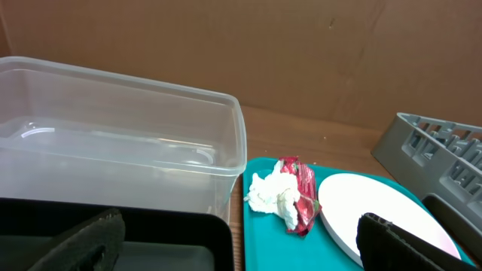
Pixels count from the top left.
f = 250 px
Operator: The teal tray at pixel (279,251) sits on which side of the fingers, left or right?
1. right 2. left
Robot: 1. right
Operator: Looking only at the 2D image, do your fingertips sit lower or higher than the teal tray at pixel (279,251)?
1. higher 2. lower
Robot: 1. higher
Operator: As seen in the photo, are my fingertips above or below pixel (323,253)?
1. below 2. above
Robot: 2. above
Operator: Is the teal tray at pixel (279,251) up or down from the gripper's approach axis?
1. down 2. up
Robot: 1. down
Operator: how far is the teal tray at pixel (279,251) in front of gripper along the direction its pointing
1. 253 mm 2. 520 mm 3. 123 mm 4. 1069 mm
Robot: 3. 123 mm
